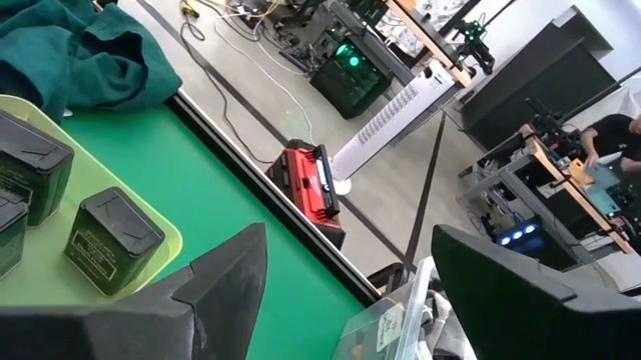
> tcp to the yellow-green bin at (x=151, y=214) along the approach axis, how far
149 mm
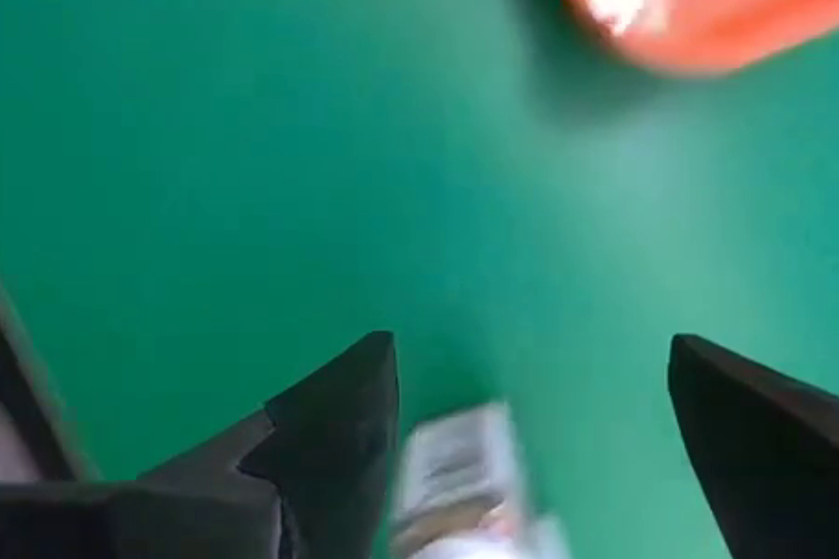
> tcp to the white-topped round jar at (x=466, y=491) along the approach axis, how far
62 mm
